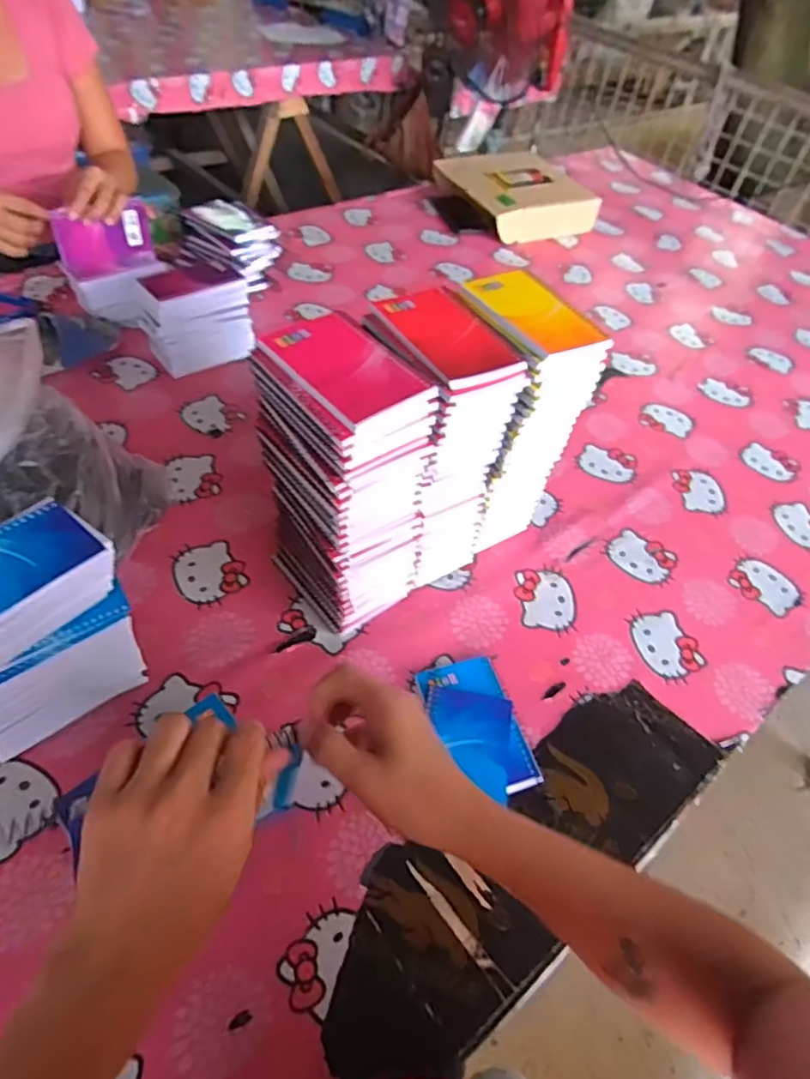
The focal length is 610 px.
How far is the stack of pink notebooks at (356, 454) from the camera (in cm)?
58.9
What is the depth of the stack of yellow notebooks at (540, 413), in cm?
67.4
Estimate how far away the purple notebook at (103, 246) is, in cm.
94.0
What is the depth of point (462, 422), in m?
0.590
